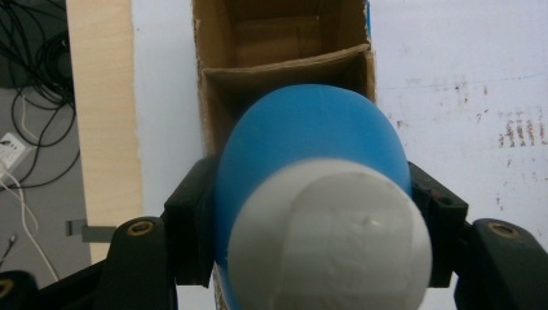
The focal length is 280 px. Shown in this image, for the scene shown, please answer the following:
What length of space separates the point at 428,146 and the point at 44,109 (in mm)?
1122

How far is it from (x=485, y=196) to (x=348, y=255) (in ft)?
1.156

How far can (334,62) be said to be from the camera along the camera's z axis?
0.163m

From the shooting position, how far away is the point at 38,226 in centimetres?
95.0

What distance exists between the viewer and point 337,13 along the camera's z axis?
0.233 meters

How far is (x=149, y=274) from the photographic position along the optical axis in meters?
0.056

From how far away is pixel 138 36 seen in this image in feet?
1.052

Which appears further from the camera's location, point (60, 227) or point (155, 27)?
point (60, 227)

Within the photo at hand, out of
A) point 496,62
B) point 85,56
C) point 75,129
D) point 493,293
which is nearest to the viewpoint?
point 493,293

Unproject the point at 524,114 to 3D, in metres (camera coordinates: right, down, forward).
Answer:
(0.282, -0.046, 0.312)

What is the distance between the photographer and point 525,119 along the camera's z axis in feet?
1.023

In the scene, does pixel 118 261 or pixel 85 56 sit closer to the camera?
pixel 118 261

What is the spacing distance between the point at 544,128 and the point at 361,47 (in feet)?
0.991

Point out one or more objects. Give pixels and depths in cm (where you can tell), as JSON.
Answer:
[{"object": "box", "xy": [284, 58]}, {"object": "blue bottle", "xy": [310, 141], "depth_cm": 7.3}]

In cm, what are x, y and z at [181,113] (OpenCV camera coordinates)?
(-10.5, -4.8, 32.2)

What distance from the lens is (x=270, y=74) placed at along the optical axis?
166 mm

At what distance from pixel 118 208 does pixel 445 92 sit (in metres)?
0.408

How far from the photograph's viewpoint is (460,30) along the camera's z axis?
31.0 centimetres
